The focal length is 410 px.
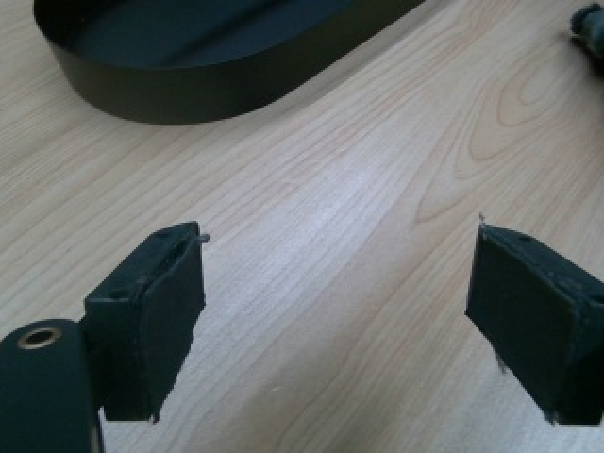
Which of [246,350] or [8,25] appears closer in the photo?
[246,350]

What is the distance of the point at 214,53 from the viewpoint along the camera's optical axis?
8.95 inches

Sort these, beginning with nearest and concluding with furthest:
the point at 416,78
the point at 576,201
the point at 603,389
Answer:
1. the point at 603,389
2. the point at 576,201
3. the point at 416,78

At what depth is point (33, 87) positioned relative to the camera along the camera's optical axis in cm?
21.4

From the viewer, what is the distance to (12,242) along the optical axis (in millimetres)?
160

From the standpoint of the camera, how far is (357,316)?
0.142 metres

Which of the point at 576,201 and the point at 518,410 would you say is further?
the point at 576,201

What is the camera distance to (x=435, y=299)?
145 millimetres

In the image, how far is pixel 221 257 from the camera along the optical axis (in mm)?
155

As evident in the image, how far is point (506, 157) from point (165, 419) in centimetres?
17.2

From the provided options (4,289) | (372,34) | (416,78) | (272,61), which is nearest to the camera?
(4,289)

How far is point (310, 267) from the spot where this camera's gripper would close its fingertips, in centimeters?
4.0

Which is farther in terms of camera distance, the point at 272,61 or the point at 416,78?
the point at 416,78

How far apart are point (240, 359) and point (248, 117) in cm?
11.7

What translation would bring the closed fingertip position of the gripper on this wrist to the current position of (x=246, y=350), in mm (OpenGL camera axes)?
(-27, -33, -21)

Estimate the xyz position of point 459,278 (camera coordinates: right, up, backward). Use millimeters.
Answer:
(58, -19, -150)

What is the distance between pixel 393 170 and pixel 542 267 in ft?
0.358

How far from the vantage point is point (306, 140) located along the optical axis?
191mm

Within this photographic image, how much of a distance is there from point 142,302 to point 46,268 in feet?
0.359

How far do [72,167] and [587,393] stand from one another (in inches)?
7.73

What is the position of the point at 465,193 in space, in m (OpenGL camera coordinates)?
(0.069, 0.014, -0.173)

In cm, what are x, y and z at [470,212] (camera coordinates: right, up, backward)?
(6.9, 0.6, -16.7)

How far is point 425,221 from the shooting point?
164 millimetres

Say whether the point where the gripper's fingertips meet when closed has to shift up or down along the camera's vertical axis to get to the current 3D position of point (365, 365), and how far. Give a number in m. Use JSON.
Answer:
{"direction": "down", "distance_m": 0.037}

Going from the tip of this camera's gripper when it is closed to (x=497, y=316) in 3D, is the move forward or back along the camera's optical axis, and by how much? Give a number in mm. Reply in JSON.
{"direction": "back", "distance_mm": 26}

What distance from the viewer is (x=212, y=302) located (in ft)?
0.475
